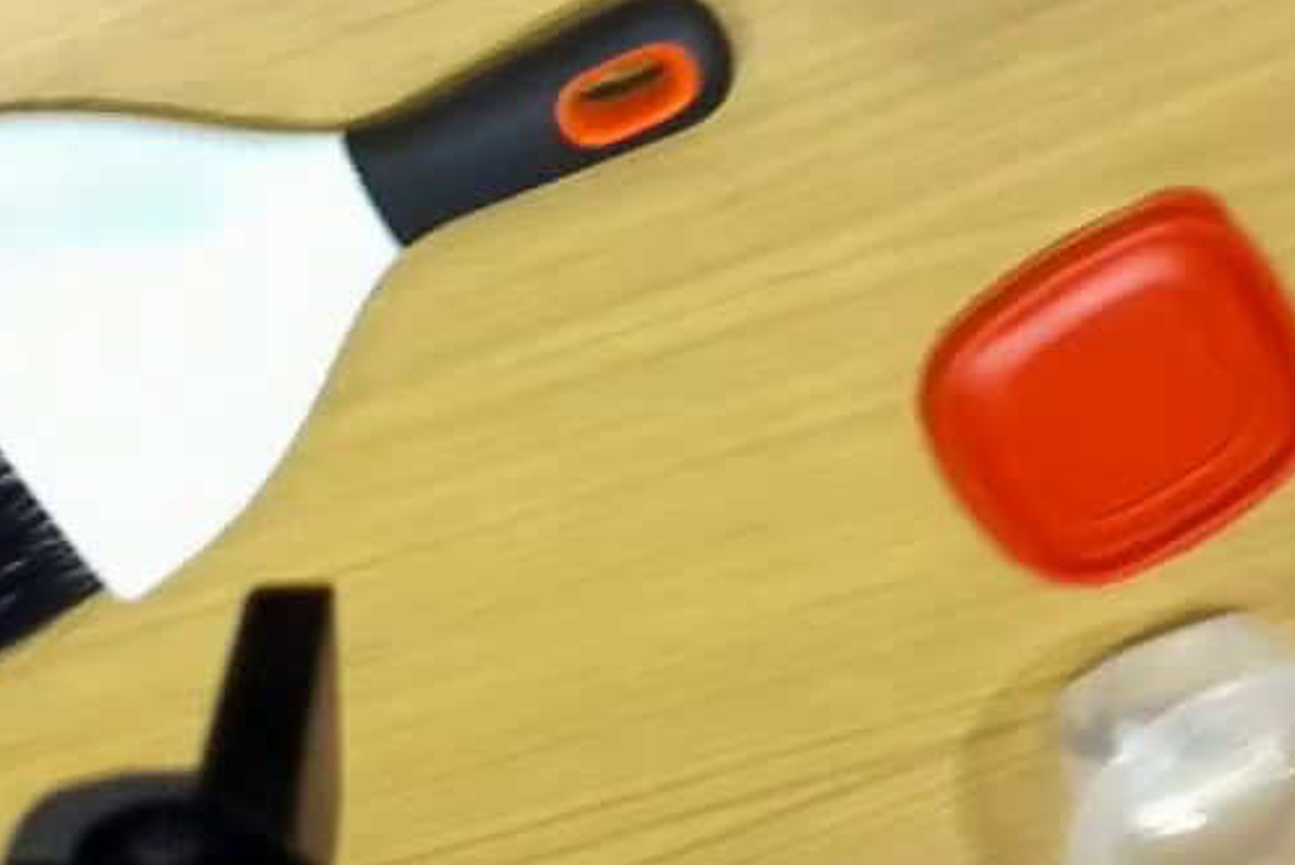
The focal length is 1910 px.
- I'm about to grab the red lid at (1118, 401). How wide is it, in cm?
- Roughly 11.2cm.
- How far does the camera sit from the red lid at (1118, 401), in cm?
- Roughly 58.4cm.
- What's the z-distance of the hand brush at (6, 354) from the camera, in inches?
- Roughly 20.0in.
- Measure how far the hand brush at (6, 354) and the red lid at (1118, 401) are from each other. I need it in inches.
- Roughly 13.0in.
